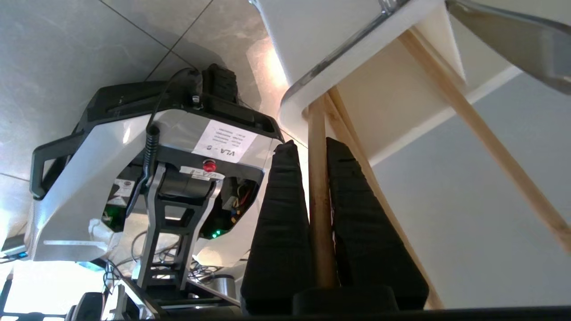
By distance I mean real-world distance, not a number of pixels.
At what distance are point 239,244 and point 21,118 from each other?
656 mm

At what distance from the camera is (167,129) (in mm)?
527

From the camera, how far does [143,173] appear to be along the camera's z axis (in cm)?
64.0

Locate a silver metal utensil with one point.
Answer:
[521,38]

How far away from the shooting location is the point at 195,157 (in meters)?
0.600

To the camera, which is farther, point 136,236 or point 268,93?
point 136,236

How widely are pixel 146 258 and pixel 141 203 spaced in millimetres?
146

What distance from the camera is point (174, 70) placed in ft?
2.261

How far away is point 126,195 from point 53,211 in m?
0.140

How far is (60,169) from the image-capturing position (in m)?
0.593

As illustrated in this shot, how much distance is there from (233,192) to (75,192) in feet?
1.179

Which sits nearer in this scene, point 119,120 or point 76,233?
point 119,120

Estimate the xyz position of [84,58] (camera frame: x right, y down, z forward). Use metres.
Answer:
(-0.431, -0.229, 0.625)

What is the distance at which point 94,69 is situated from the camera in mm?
649

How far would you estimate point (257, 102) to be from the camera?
0.803 metres

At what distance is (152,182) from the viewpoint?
680 millimetres

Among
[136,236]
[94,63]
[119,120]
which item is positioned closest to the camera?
[119,120]

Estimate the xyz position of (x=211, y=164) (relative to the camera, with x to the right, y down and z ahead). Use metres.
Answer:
(-0.154, 0.000, 0.619)
